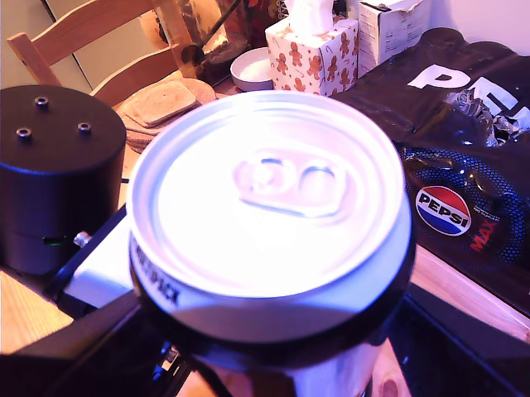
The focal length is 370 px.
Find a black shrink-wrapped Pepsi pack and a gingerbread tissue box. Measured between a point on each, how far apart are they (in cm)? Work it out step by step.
Black shrink-wrapped Pepsi pack: at (450, 98), depth ≈ 42.0 cm
Gingerbread tissue box: at (315, 64), depth ≈ 57.0 cm
Gap in the image plane ≈ 16.1 cm
Depth gap = 57.0 - 42.0 = 15.0 cm
Distance = sqrt(gap in the image plane^2 + depth gap^2) = sqrt(16.1^2 + 15.0^2) = 22.0 cm
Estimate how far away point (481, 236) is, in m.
0.365
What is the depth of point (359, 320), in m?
0.076
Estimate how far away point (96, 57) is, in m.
1.813
